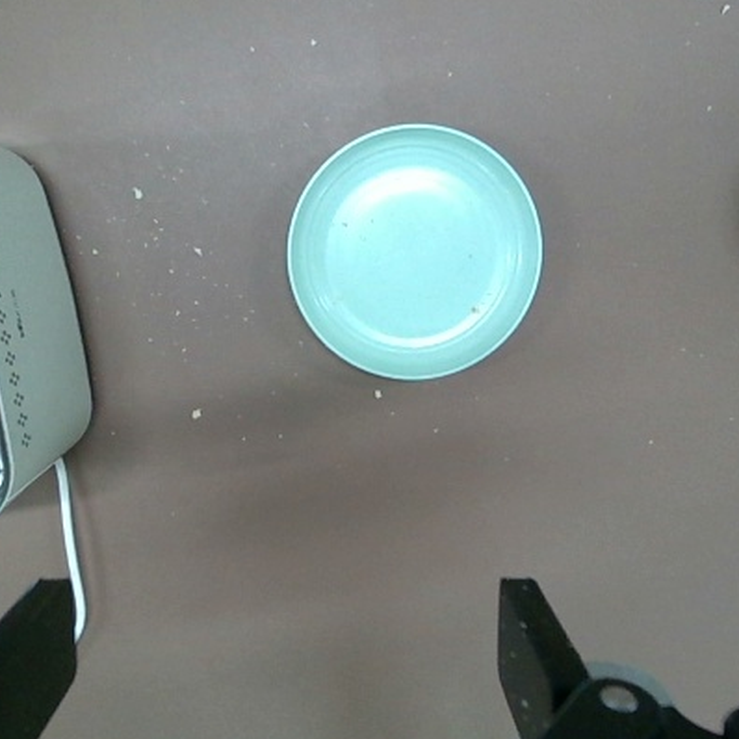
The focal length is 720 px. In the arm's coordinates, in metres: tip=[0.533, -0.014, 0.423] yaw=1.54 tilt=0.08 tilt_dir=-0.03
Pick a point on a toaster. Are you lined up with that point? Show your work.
Toaster: at (13, 296)
Where the gripper would land: (321, 311)
Error right in the picture: about -0.195 m
Error up in the picture: about 0.030 m
Picture right, in the arm's axes = (cos(yaw), sin(yaw)) = (cos(1.54), sin(1.54)) = (0.031, 1.000)
Picture up, in the arm's axes = (-sin(yaw), cos(yaw)) = (-1.000, 0.031)
Move = error right * picture right + error up * picture up = -0.195 * (0.031, 1.000) + 0.030 * (-1.000, 0.031) = (-0.036, -0.194) m
Goal = tip + move = (0.533, -0.014) + (-0.036, -0.194) = (0.497, -0.208) m
Length of the move = sqrt((-0.036)^2 + (-0.194)^2) = 0.197 m
Lined up (within 0.02 m)? 0.197 >= 0.02, so no
